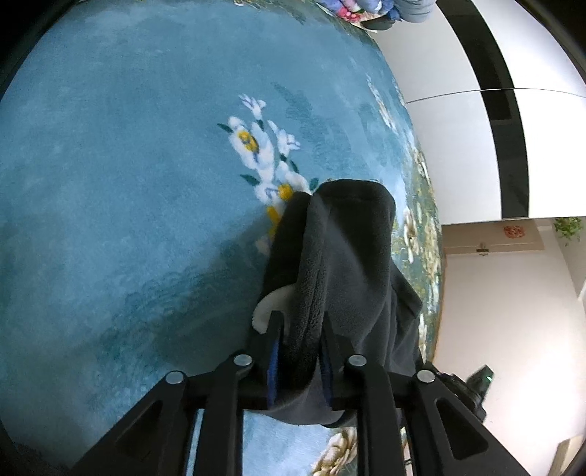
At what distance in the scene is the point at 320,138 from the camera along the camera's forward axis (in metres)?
0.279

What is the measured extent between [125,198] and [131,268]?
0.046 meters

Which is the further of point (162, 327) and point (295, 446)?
point (295, 446)

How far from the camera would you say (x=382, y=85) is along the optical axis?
2.024 feet

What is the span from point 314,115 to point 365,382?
0.317m

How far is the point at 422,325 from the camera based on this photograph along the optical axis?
67.7 centimetres

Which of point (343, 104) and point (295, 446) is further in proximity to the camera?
point (343, 104)

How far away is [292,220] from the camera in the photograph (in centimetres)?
20.5

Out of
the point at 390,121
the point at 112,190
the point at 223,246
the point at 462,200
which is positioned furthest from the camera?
the point at 462,200

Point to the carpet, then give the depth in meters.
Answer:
[128, 183], 0.112 meters

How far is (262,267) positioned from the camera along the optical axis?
7.65 inches

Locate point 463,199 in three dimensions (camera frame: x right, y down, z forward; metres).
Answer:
(1.166, -0.373, 1.225)

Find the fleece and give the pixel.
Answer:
(352, 264)

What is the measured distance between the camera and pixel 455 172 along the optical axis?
3.733 ft

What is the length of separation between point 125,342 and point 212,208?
11.7 centimetres

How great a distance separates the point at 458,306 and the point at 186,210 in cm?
218.0

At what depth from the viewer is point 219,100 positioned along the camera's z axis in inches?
6.45

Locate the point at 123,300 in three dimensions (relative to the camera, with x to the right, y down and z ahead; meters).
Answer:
(-0.108, 0.030, 0.107)

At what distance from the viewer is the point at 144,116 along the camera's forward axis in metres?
0.115
